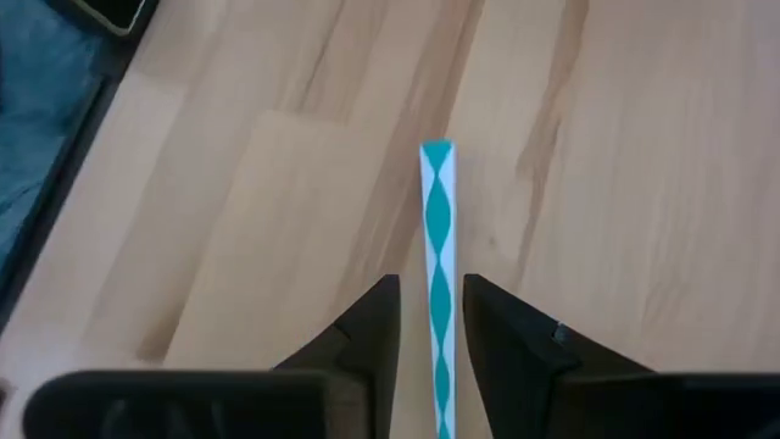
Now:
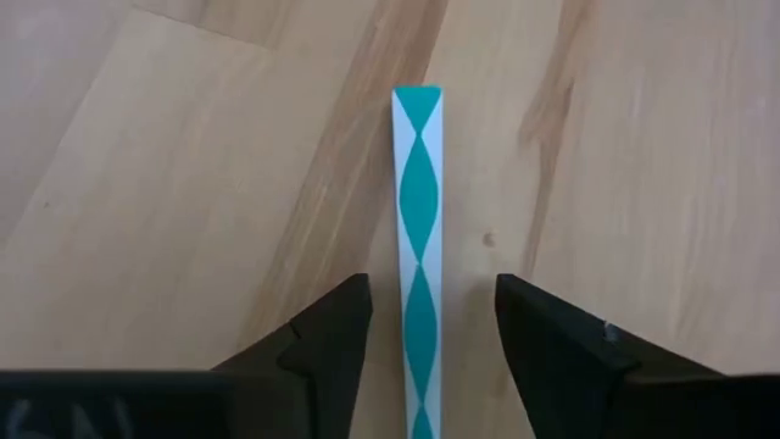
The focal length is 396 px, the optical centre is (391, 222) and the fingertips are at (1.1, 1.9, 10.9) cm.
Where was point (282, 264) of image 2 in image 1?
[353, 266]
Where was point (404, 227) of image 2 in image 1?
[428, 237]
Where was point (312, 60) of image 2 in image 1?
[371, 129]
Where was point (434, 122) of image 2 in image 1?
[449, 164]
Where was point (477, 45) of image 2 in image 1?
[482, 108]
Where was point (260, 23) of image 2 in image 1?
[336, 107]
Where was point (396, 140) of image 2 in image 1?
[423, 178]
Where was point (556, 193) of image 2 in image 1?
[542, 209]
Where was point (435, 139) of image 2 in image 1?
[449, 176]
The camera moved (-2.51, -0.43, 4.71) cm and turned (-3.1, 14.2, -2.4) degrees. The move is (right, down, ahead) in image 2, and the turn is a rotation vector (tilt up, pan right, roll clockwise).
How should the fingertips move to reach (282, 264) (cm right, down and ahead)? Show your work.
Same point in image 1: (353, 266)
Lens distortion: small
Corrected for the turn = (353, 266) rotated by (3.1, -14.2, 2.4) degrees = (248, 242)
Disparity in x = 248 - 282 = -34 px
Pixels from centre = 248 - 391 = -143 px
Depth = (focal length · move right - pixels from centre · move ahead) / disparity = (396 · (-2.51) - (-143) · 4.71) / (-34) = (-993.96 - (-673.53)) / (-34) = -320.43 / (-34) = 9.4 cm
Right of the camera = (x - centre x) · depth / focal length = (282 - 391) · 9.4 / 396 = -2.6 cm
Down from the camera = (y - centre y) · depth / focal length = (264 - 222) · 9.4 / 396 = 1.0 cm
From the fingertips = (right, down, depth) - fingertips = (-2.6, 1.0, 9.4) - (1.1, 1.9, 10.9) = (-3.7, -0.9, -1.5) cm
Between the fingers? maybe
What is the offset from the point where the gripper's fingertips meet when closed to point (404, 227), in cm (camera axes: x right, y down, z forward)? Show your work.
Same point in image 1: (428, 237)
Lens distortion: small
Corrected for the turn = (428, 237) rotated by (3.1, -14.2, 2.4) degrees = (329, 215)
Disparity in x = 329 - 404 = -75 px
Pixels from centre = 329 - 391 = -62 px
Depth = (focal length · move right - pixels from centre · move ahead) / disparity = (396 · (-2.51) - (-62) · 4.71) / (-75) = (-993.96 - (-292.02)) / (-75) = -701.94 / (-75) = 9.4 cm
Right of the camera = (x - centre x) · depth / focal length = (404 - 391) · 9.4 / 396 = 0.3 cm
Down from the camera = (y - centre y) · depth / focal length = (227 - 222) · 9.4 / 396 = 0.1 cm
From the fingertips = (right, down, depth) - fingertips = (0.3, 0.1, 9.4) - (1.1, 1.9, 10.9) = (-0.8, -1.8, -1.5) cm
Between the fingers? no
